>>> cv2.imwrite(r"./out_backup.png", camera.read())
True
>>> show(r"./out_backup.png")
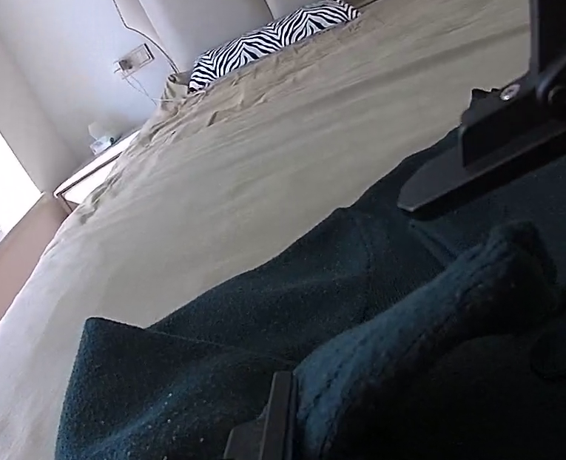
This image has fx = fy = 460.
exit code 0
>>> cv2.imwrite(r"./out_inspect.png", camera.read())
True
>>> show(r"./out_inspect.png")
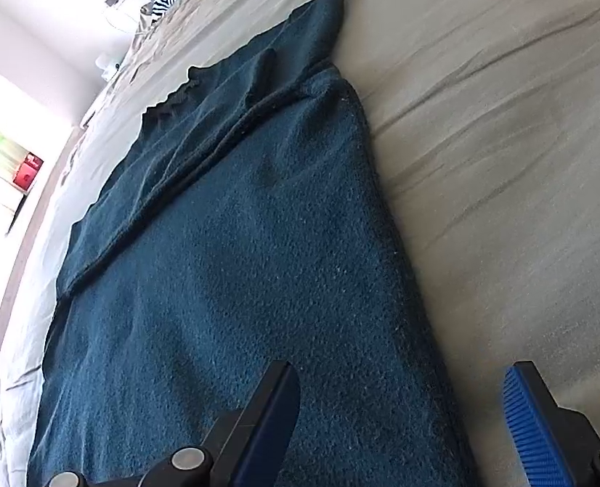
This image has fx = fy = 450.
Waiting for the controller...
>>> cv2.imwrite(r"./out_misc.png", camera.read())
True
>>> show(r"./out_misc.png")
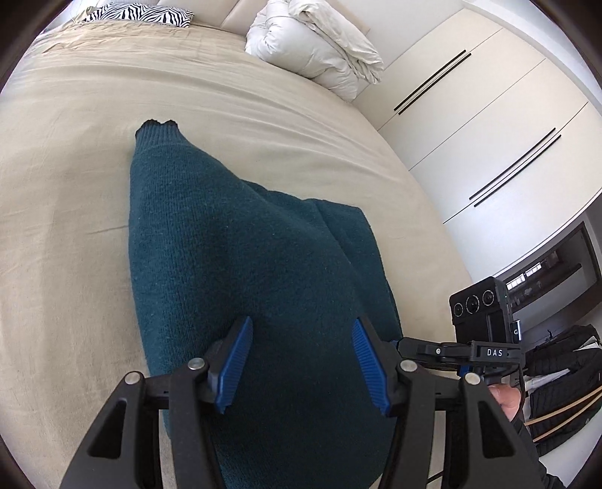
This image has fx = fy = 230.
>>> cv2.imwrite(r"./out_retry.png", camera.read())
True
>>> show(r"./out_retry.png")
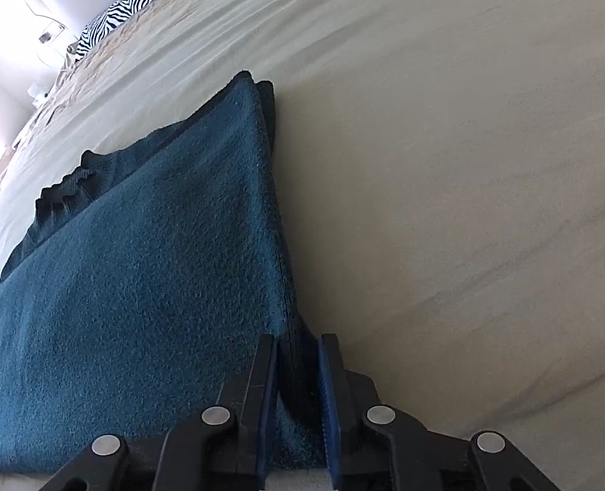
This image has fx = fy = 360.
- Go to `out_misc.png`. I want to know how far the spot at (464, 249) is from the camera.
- Its depth is about 121.0 cm.
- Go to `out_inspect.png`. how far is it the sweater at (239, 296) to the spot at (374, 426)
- ~11.3 cm
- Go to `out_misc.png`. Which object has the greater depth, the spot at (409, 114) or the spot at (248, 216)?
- The spot at (409, 114) lies farther out.
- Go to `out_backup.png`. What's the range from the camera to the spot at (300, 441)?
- Its depth is about 8.9 cm.
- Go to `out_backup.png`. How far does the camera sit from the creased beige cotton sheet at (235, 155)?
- Close to 50.7 cm.
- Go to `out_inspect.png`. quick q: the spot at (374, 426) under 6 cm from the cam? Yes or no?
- No.
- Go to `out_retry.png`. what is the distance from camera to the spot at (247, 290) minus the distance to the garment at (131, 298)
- Around -3.0 cm, I think.
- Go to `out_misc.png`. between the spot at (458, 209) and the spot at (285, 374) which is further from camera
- Probably the spot at (458, 209).
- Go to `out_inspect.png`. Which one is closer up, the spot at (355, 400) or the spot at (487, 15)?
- The spot at (355, 400), by the look of it.
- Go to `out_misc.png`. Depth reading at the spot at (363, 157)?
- Somewhere near 52.1 cm.
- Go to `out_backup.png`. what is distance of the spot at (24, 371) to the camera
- That's 32.1 cm.
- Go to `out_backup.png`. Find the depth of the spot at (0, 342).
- Roughly 40.9 cm.
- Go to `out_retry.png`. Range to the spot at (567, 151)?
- It's about 11.9 cm away.
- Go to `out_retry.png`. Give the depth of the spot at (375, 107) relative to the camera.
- Close to 18.3 cm.
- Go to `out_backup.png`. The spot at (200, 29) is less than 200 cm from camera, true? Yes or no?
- Yes.
